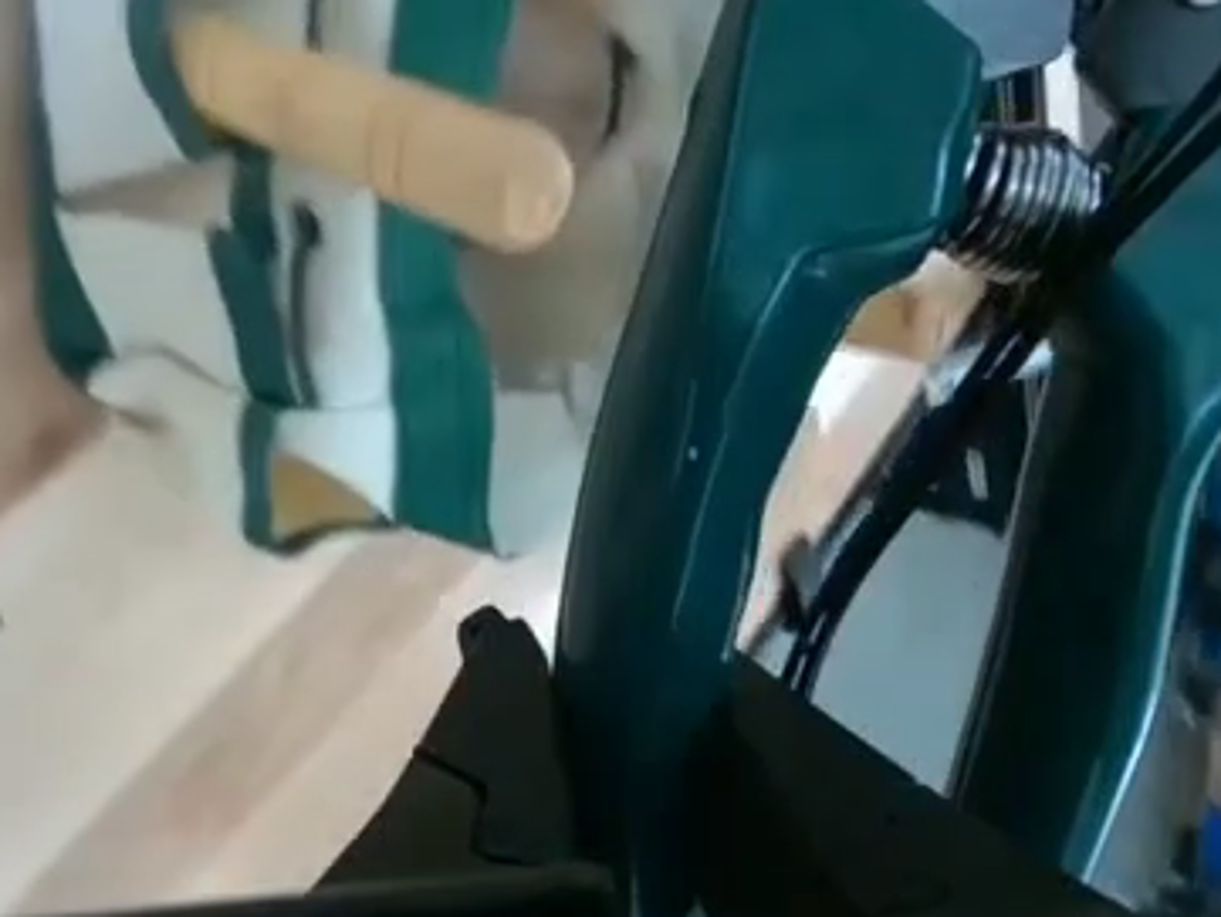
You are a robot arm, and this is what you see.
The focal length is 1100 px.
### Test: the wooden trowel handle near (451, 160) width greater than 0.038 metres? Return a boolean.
False

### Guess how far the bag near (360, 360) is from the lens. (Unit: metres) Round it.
0.20 metres

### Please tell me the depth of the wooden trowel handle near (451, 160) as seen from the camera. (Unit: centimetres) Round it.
15 centimetres

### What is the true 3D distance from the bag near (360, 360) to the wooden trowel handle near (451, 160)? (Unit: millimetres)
62 millimetres

